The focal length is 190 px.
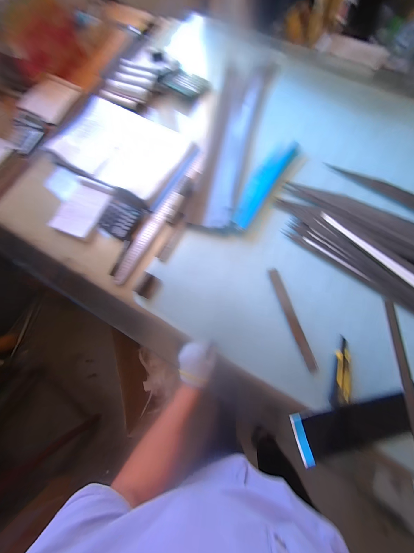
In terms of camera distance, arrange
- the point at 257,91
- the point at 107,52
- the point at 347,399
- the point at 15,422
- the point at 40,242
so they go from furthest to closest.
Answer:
1. the point at 15,422
2. the point at 107,52
3. the point at 257,91
4. the point at 40,242
5. the point at 347,399

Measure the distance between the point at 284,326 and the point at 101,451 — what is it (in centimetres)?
145.5

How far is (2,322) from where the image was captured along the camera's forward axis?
1226 mm

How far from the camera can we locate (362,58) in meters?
1.495

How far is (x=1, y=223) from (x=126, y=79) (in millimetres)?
731

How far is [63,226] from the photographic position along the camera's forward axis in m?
0.648

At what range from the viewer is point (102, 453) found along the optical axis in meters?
1.218

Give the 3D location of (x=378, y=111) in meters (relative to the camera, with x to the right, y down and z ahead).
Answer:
(0.677, -0.653, 0.769)

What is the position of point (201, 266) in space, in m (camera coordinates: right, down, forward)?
(-0.016, -0.032, 0.613)

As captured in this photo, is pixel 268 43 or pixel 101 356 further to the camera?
pixel 101 356

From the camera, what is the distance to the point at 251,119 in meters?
0.718

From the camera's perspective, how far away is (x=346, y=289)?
0.561 m

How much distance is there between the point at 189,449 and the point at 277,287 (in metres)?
0.465

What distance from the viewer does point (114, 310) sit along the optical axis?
3.063 ft

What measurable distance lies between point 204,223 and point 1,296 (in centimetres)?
137.5

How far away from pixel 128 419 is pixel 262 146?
1.207 m

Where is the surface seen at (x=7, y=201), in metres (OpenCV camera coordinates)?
(-0.719, -0.269, 0.700)

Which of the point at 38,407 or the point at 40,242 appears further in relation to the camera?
the point at 38,407

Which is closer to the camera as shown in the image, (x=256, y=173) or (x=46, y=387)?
(x=256, y=173)

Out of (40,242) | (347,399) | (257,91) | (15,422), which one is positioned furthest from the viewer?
(15,422)

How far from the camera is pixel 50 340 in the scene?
133.5 cm

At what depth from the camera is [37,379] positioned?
4.249ft

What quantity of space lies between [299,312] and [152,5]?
92.99 inches
